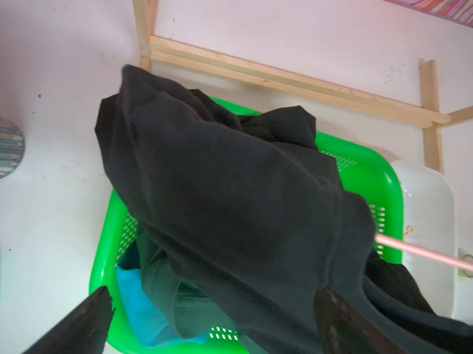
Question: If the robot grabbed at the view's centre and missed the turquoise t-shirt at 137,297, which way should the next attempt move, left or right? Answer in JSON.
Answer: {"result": "left"}

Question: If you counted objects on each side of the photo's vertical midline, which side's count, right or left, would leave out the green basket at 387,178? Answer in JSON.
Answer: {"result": "left"}

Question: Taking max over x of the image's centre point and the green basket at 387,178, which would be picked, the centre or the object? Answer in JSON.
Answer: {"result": "the object"}

